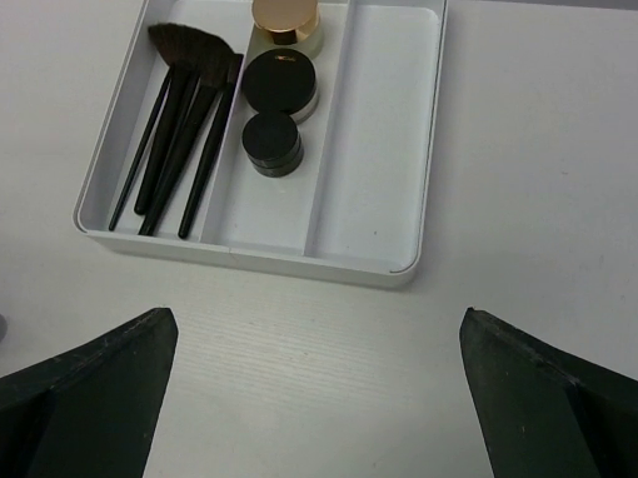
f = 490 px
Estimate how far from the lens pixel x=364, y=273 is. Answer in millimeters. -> 352 mm.
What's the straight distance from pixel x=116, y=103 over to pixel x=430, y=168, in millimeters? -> 269 mm.
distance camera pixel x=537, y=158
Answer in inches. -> 15.6 in.
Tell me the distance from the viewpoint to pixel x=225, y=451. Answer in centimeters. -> 35.0 cm.
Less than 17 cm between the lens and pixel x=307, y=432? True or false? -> False.
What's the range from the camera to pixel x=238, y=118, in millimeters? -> 417 mm.
